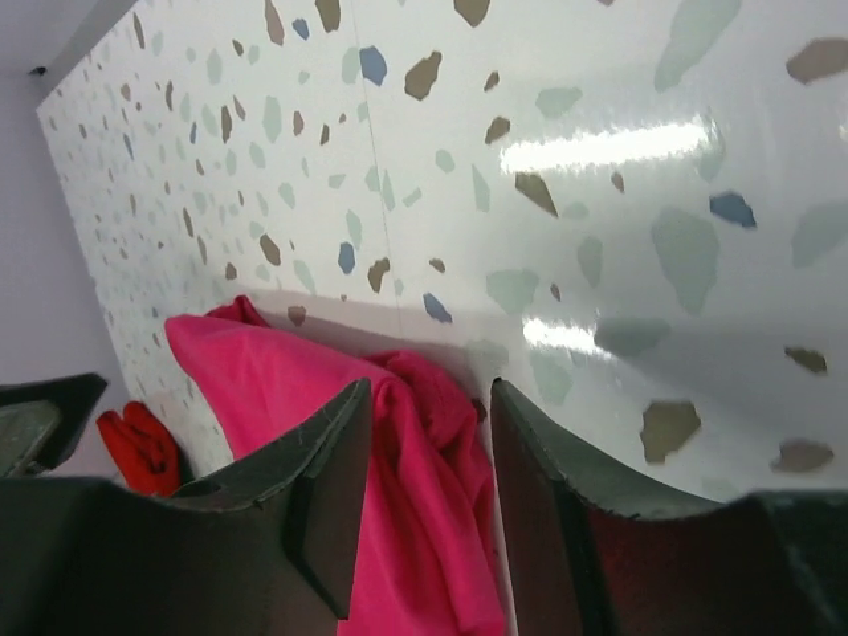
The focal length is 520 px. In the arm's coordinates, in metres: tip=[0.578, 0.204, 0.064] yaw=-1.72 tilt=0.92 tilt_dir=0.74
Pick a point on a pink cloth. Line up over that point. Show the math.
Pink cloth: at (425, 559)
Where the gripper would land: (520, 348)
Gap right in the picture ~ -0.018 m
Gap up in the picture ~ -0.085 m
Picture right, in the arm's axes = (cos(yaw), sin(yaw)) = (cos(-1.72), sin(-1.72)) = (-0.149, -0.989)
Picture up, in the arm's axes = (-sin(yaw), cos(yaw)) = (0.989, -0.149)
Move = gap right * picture right + gap up * picture up = -0.018 * (-0.149, -0.989) + (-0.085) * (0.989, -0.149) = (-0.081, 0.030) m
Goal = tip + move = (0.578, 0.204) + (-0.081, 0.030) = (0.497, 0.234) m
Distance to move = sqrt((-0.081)**2 + 0.030**2) = 0.086 m
Already lined up (within 0.02 m)? 0.086 >= 0.02, so no
